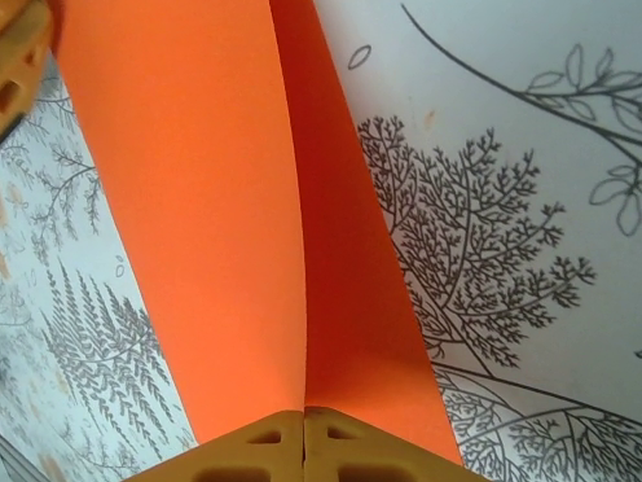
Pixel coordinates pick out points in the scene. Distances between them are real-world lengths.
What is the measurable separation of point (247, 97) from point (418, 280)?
0.052 metres

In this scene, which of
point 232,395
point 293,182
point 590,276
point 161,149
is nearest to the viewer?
point 590,276

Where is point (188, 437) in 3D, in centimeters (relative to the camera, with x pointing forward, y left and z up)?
(19.5, 5.2, -7.6)

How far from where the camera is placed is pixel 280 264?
119mm

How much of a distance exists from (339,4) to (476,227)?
0.146 feet

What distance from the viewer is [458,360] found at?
9.6 centimetres

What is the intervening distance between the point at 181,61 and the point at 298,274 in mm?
56

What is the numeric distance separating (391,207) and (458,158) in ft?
0.055

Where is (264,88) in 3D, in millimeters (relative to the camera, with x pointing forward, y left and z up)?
(103, 11, 31)

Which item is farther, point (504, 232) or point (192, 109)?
point (192, 109)

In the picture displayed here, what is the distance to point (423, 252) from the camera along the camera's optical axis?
0.307 ft

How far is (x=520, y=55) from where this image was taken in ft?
0.236

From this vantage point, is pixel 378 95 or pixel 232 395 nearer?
pixel 378 95

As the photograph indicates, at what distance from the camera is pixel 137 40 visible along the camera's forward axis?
12.5 centimetres

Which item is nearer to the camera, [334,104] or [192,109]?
[334,104]

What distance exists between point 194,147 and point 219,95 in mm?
18

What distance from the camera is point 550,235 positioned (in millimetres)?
77

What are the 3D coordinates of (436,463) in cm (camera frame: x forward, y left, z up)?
(7.1, -1.6, -3.1)

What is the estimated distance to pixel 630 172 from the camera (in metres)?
0.068

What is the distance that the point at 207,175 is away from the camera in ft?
0.412

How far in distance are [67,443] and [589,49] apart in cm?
38.4

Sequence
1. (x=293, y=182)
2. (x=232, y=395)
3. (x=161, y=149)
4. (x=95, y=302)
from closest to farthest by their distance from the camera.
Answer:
(x=293, y=182)
(x=161, y=149)
(x=232, y=395)
(x=95, y=302)

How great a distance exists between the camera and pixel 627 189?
0.069 metres
